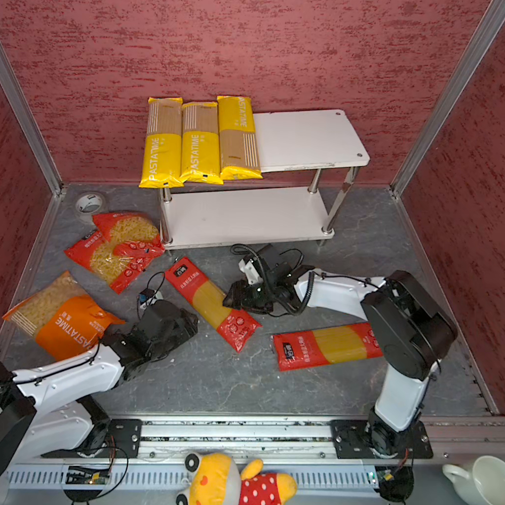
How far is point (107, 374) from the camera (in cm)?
57.7
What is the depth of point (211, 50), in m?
0.896
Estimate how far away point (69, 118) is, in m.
1.064
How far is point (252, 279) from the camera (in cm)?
86.3
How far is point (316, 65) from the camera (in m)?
0.926
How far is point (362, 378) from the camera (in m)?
0.840
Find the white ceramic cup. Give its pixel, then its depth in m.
(488, 484), 0.699 m
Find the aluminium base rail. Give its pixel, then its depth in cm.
(138, 476), 71.5 cm
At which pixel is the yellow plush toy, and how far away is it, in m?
(216, 485), 0.642 m
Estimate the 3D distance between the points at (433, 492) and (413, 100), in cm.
94.0
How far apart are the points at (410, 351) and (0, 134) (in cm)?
103.4
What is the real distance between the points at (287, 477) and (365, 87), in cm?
93.9
